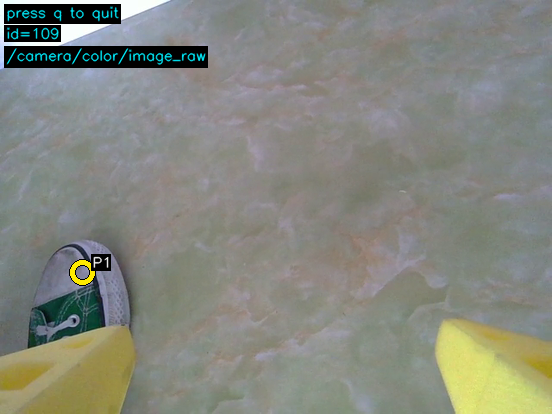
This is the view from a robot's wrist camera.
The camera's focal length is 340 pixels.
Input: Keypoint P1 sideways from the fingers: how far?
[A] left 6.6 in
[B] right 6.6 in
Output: A
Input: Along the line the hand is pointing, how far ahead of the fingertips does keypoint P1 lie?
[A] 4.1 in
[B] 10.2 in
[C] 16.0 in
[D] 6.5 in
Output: D
